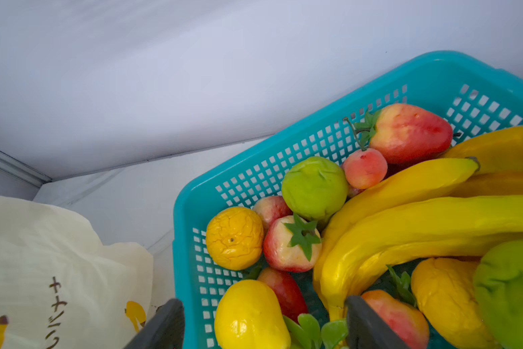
Prompt: Working leftmost-first in the camera view, which should be grasped before the other, the yellow round fruit located at (x=443, y=276) or the green fruit located at (x=315, y=184)?
A: the green fruit
B: the yellow round fruit
Response: A

Prompt: Before grasping, the arm should get the yellow round fruit located at (x=443, y=276) into the image centre. Should the camera yaw right or left?
A: right
B: left
Response: A

